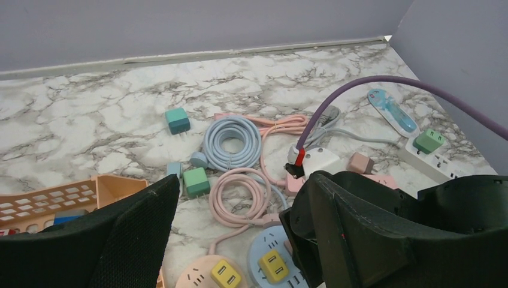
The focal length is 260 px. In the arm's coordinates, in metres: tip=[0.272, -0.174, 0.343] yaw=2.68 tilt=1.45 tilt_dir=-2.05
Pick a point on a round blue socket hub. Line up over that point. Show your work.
Round blue socket hub: pixel (269, 241)
Going straight down, the gripper lands at: (222, 259)
Offset right in the image ≈ 0.078 m
Offset up in the image ≈ 0.037 m
Image right, in the arm's axes = (cos(yaw), sin(yaw)) = (cos(2.68), sin(2.68)) = (-0.895, 0.445)
Image up, in the arm's axes = (-sin(yaw), cos(yaw)) = (-0.445, -0.895)
Move = offset right * image right + offset up * image up = 0.078 * (-0.895, 0.445) + 0.037 * (-0.445, -0.895) = (-0.086, 0.002) m
Target = tip + move = (0.272, -0.174) + (-0.086, 0.002) = (0.186, -0.172) m
Distance to move = sqrt((-0.086)^2 + 0.002^2) = 0.086 m
Lined up before moving (within 0.02 m)? 0.086 >= 0.02, so no
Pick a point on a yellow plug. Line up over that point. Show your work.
Yellow plug: pixel (272, 264)
Going straight down, the gripper lands at: (222, 259)
Offset right in the image ≈ 0.072 m
Offset up in the image ≈ -0.005 m
Image right, in the arm's axes = (cos(yaw), sin(yaw)) = (cos(2.68), sin(2.68)) = (-0.895, 0.445)
Image up, in the arm's axes = (-sin(yaw), cos(yaw)) = (-0.445, -0.895)
Move = offset right * image right + offset up * image up = 0.072 * (-0.895, 0.445) + (-0.005) * (-0.445, -0.895) = (-0.062, 0.037) m
Target = tip + move = (0.272, -0.174) + (-0.062, 0.037) = (0.210, -0.137) m
Distance to move = sqrt((-0.062)^2 + 0.037^2) = 0.072 m
Lined up before moving (within 0.02 m)? 0.072 >= 0.02, so no
